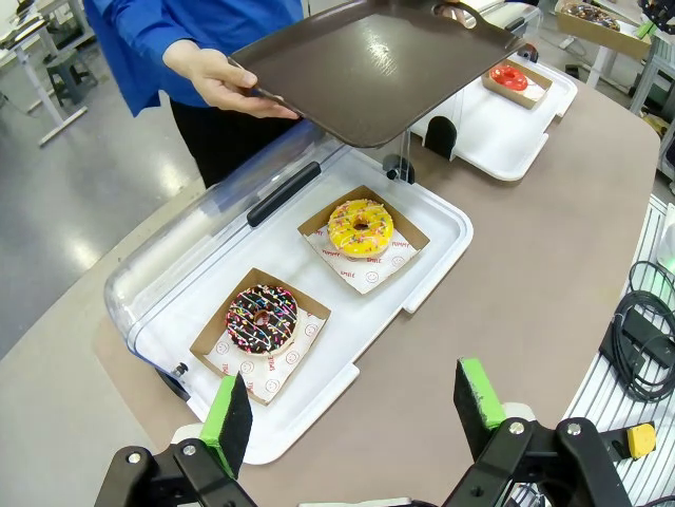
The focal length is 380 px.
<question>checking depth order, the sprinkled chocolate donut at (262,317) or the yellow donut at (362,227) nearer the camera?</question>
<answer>The sprinkled chocolate donut</answer>
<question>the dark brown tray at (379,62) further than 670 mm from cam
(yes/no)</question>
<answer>No</answer>
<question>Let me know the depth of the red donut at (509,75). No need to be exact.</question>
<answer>72 cm</answer>
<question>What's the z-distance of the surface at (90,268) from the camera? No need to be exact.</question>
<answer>162 cm</answer>
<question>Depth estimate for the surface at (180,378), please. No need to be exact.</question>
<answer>44 cm</answer>
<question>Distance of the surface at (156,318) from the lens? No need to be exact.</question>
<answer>51 cm</answer>
